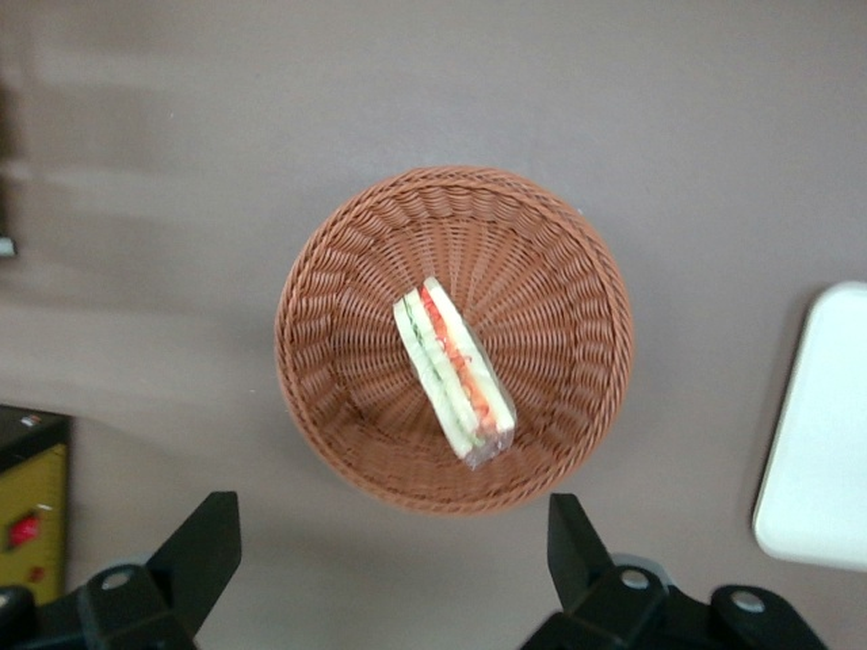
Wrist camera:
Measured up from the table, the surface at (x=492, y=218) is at 1.7 centimeters.
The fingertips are 32.5 centimeters off the table.
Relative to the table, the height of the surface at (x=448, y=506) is 5.5 centimeters.
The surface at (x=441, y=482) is 3.5 centimeters above the table.
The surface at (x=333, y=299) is 1.6 centimeters above the table.
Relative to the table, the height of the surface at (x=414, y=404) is 1.6 centimeters.
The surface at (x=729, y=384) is 0.0 centimeters above the table.
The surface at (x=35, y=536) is 4.6 centimeters above the table.
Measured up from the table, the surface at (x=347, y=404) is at 1.6 centimeters.
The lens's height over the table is 47.7 centimeters.
